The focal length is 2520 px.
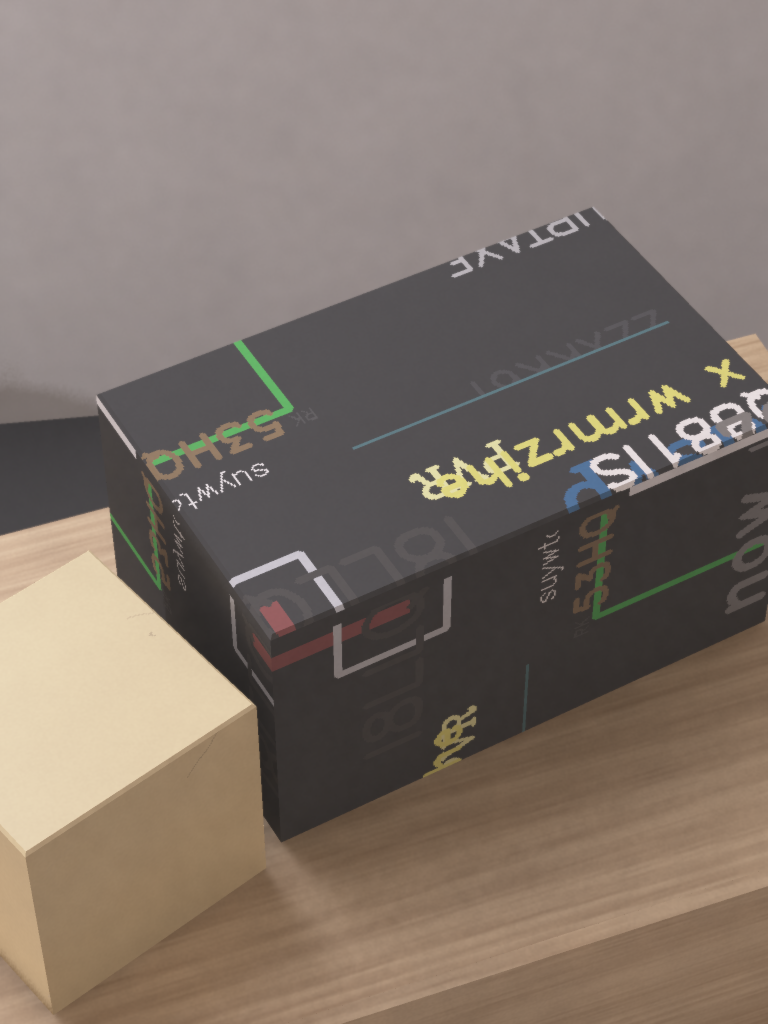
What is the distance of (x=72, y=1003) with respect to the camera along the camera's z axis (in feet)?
1.679

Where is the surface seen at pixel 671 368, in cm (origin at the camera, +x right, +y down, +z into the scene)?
(6.2, -3.1, 54.2)

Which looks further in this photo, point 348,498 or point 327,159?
point 327,159

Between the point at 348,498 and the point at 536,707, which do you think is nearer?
the point at 348,498

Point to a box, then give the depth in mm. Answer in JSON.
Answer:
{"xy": [446, 508], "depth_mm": 514}

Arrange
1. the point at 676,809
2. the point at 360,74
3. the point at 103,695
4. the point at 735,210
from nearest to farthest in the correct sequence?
the point at 103,695
the point at 676,809
the point at 360,74
the point at 735,210

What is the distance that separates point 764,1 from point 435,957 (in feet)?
1.791

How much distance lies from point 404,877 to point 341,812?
21 mm

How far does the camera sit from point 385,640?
20.07 inches

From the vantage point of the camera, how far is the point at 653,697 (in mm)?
567

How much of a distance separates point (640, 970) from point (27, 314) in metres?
0.563

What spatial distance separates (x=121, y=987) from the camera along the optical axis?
514mm

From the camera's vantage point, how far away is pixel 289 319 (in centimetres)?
105.1

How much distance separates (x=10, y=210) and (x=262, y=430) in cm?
48.9

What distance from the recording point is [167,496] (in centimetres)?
51.8

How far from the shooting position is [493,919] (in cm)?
52.6

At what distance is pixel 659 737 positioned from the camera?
55.9 cm

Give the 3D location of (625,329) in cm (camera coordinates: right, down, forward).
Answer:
(5.3, -4.0, 55.1)
